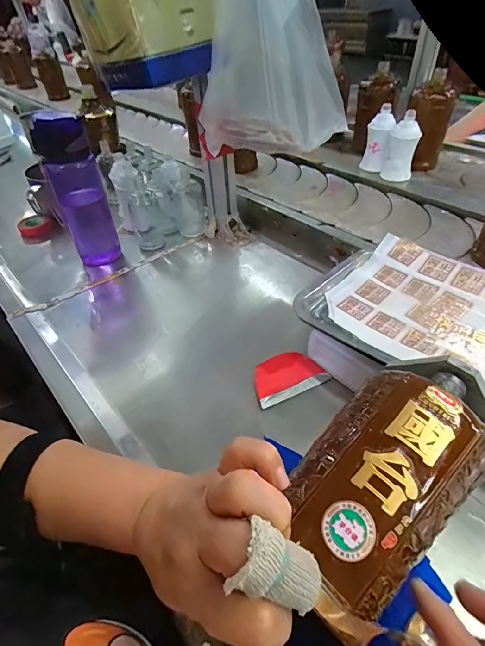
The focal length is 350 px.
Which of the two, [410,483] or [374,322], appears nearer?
[410,483]

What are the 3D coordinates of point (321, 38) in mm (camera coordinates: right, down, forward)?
(101, -364, 451)

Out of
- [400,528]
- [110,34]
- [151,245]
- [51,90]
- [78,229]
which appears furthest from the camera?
[51,90]

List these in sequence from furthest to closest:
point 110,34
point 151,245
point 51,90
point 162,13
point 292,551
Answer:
point 51,90, point 151,245, point 110,34, point 162,13, point 292,551

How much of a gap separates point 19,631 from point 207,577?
0.579ft

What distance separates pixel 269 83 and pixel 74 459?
1.553ft

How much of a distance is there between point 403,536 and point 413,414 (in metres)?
0.067

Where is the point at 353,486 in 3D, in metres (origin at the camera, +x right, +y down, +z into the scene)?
(0.064, 0.095, 0.205)

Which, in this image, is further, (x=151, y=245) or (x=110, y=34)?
(x=151, y=245)

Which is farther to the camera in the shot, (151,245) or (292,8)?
(151,245)

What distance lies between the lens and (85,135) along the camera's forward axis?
1.630 ft

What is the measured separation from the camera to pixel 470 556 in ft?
0.942

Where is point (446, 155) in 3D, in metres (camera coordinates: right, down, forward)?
(0.478, -0.393, 0.827)

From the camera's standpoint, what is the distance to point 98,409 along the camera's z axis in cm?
62.7

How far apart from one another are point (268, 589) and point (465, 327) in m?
0.374

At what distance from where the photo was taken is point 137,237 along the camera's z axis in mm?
687

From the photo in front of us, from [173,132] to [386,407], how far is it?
1119 millimetres

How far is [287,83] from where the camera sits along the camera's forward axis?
0.464 m

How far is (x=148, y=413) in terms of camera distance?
0.778 m

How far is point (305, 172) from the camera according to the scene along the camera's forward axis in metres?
0.809

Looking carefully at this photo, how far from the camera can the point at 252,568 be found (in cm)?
14.8

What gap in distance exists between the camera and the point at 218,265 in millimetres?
692

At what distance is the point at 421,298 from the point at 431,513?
31.2 cm
